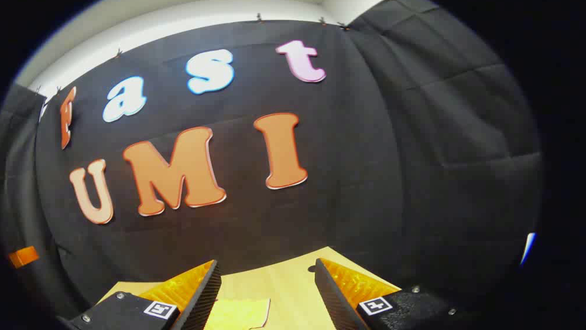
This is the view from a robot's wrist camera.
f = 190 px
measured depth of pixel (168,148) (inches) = 22.1
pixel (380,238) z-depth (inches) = 29.8
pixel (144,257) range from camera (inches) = 20.3
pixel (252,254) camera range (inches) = 26.3
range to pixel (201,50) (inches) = 23.2
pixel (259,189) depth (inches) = 26.1
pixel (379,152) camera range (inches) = 29.7
